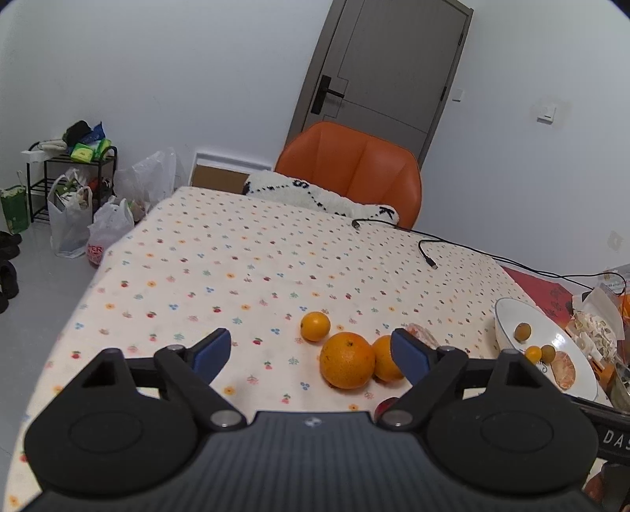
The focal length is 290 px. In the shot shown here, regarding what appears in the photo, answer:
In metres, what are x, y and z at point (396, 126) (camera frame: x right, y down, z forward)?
(0.505, -0.833, 1.598)

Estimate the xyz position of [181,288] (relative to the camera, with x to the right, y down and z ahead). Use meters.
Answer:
(-0.118, 0.023, 0.243)

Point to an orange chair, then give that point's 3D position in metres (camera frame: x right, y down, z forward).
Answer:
[354, 169], at (0.137, -0.311, 0.935)

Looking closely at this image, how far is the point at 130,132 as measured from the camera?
1329 mm

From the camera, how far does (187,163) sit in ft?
4.930

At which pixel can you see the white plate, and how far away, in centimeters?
(508,315), 34.2 centimeters

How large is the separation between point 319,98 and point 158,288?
154.9 cm

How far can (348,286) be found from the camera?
13.05 inches

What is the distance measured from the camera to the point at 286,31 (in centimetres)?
121.6

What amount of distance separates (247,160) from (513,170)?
1.386 metres

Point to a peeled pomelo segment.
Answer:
[422,334]

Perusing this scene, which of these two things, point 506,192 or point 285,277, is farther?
point 506,192

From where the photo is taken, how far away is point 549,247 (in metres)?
0.851

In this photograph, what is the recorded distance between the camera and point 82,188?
1.076 m

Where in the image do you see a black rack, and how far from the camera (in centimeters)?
(100, 184), 125.9 centimeters

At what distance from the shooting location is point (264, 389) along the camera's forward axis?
0.607 feet

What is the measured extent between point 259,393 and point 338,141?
2.902ft

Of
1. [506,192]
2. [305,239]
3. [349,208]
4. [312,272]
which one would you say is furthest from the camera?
[506,192]

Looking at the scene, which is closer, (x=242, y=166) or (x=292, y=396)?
(x=292, y=396)

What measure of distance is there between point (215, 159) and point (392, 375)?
1606 mm

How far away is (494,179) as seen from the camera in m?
1.159
